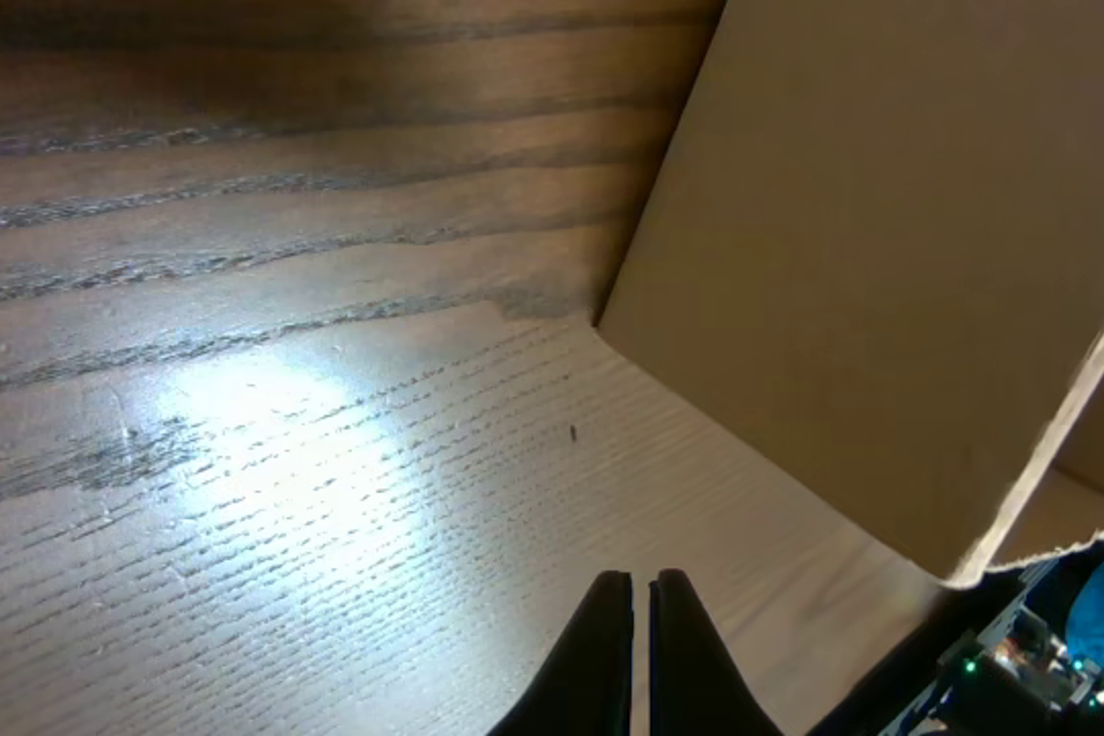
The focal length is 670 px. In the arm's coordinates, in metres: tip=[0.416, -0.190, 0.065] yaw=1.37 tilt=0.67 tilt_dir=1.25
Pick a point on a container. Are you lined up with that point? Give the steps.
Container: pixel (900, 266)
Where the gripper would land if it went straight down: (422, 385)
Gap right in the image ≈ 0.061 m
Gap up in the image ≈ 0.036 m
Image right, in the arm's axes = (cos(yaw), sin(yaw)) = (cos(1.37), sin(1.37)) = (0.199, 0.980)
Image up, in the arm's axes = (-sin(yaw), cos(yaw)) = (-0.980, 0.199)
Move = gap right · image right + gap up · image up = 0.061 · (0.199, 0.980) + 0.036 · (-0.980, 0.199) = (-0.023, 0.067) m
Target = tip + move = (0.416, -0.190) + (-0.023, 0.067) = (0.393, -0.123) m
Distance to move = √((-0.023)² + 0.067²) = 0.071 m
Lined up (within 0.02 m)? 0.071 ≥ 0.02, so no
